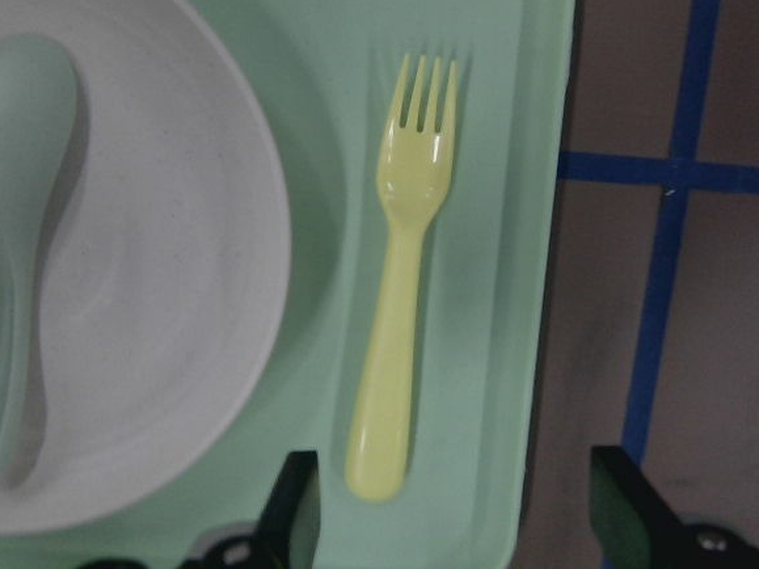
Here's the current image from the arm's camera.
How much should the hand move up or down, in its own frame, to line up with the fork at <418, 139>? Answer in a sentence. For the arm to point straight at the fork at <418, 139>, its up/down shift in the tool frame is 9.2 cm up.
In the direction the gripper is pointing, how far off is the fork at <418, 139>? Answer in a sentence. Along the tool axis, the fork at <418, 139> sits beyond the tool tip by 5.9 cm.
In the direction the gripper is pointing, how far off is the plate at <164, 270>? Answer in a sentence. Along the tool axis, the plate at <164, 270> sits beyond the tool tip by 5.9 cm.
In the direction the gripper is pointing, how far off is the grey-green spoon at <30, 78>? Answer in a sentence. Along the tool axis, the grey-green spoon at <30, 78> sits beyond the tool tip by 5.0 cm.
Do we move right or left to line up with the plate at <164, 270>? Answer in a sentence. To center on the plate at <164, 270>, the arm must translate left.
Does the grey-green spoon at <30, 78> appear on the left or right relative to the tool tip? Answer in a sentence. Horizontally, the grey-green spoon at <30, 78> is offset from the gripper to the left.
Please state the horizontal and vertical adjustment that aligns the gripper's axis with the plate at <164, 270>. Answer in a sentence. To center the plate at <164, 270> on the tool axis, the gripper moves 9.9 cm left and 4.7 cm up.
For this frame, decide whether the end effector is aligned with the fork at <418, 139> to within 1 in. No
